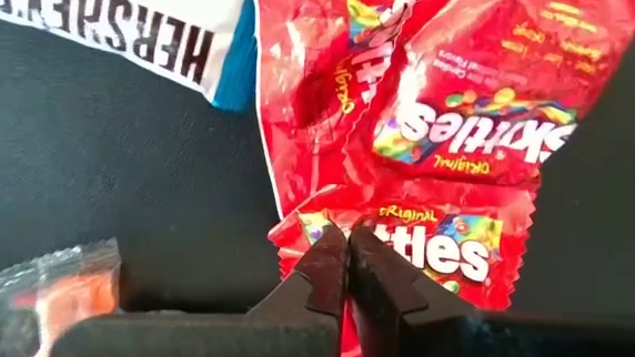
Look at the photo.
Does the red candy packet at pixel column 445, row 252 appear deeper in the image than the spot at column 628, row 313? no
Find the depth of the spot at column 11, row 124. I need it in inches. 3.9
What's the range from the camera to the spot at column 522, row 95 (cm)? 9.9
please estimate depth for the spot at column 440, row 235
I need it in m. 0.109
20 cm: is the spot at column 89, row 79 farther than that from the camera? no
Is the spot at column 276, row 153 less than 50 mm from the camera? no
